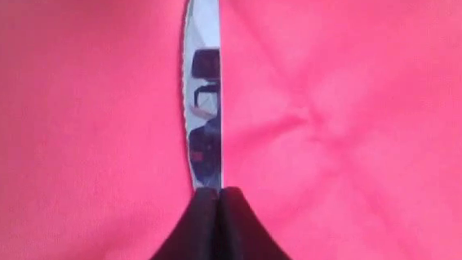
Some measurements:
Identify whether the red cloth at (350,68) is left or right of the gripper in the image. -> Right.
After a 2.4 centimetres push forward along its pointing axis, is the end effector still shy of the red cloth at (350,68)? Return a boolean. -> True
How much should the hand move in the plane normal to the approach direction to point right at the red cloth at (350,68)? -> 5.4 centimetres right, 3.1 centimetres up.
